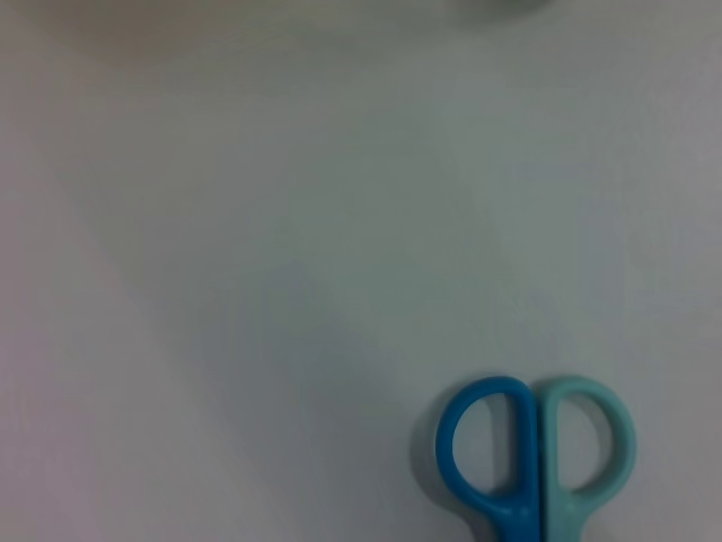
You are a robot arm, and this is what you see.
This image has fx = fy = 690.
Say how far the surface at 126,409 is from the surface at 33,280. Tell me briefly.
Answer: Looks like 1.7 in.
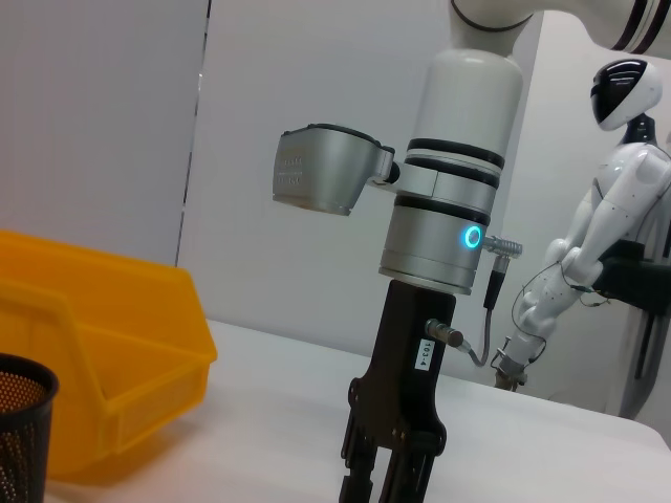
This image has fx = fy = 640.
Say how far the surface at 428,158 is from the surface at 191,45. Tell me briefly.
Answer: Looks like 21.4 in.
